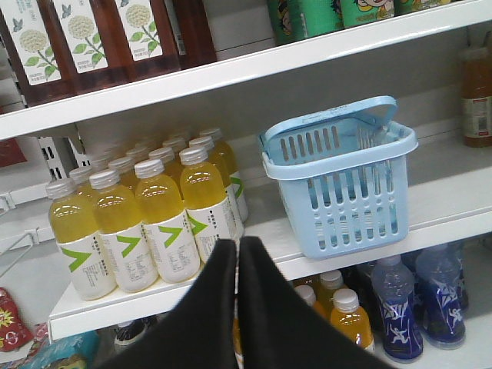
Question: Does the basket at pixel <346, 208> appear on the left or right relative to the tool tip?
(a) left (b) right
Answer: b

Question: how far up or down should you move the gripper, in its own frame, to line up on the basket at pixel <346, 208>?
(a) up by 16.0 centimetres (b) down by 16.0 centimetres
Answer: b

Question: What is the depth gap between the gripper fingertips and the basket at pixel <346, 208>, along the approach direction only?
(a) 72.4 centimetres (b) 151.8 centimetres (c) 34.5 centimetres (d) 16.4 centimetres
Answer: c

